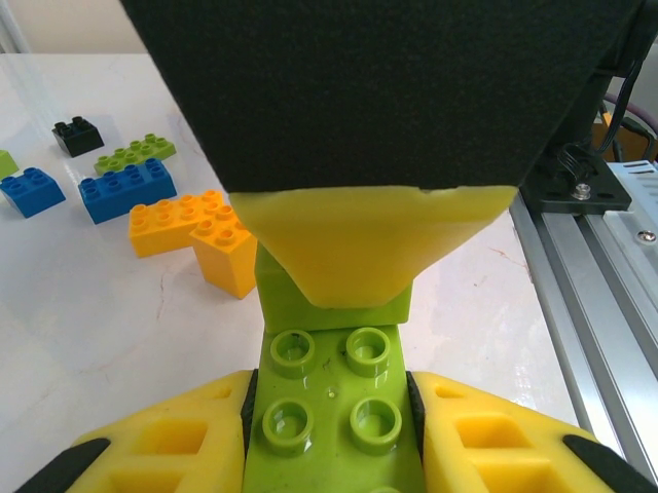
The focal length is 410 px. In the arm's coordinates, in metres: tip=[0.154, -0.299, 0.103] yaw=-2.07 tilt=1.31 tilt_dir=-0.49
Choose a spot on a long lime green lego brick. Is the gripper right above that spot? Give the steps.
Long lime green lego brick: at (331, 416)
Going straight down, the gripper lands at: (336, 396)
Error right in the picture ≈ 0.000 m
Error up in the picture ≈ -0.011 m
Picture right, in the arm's axes = (cos(yaw), sin(yaw)) = (cos(-2.07), sin(-2.07)) = (-0.479, -0.878)
Picture up, in the arm's axes = (-sin(yaw), cos(yaw)) = (0.878, -0.479)
Move = error right × picture right + error up × picture up = 0.000 × (-0.479, -0.878) + (-0.011) × (0.878, -0.479) = (-0.010, 0.005) m
New position = tip + move = (0.154, -0.299) + (-0.010, 0.005) = (0.144, -0.294) m
Distance to move = √((-0.010)² + 0.005²) = 0.011 m
Lined up (within 0.02 m)? 0.011 < 0.02, so yes
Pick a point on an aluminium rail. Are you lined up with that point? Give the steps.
Aluminium rail: at (596, 289)
Going straight down, the gripper lands at: (336, 396)
Error right in the picture ≈ 0.151 m
Error up in the picture ≈ 0.115 m
Picture right, in the arm's axes = (cos(yaw), sin(yaw)) = (cos(-2.07), sin(-2.07)) = (-0.479, -0.878)
Picture up, in the arm's axes = (-sin(yaw), cos(yaw)) = (0.878, -0.479)
Move = error right × picture right + error up × picture up = 0.151 × (-0.479, -0.878) + 0.115 × (0.878, -0.479) = (0.029, -0.188) m
New position = tip + move = (0.154, -0.299) + (0.029, -0.188) = (0.183, -0.487) m
Distance to move = √(0.029² + (-0.188)²) = 0.190 m
Lined up (within 0.02 m)? 0.190 ≥ 0.02, so no
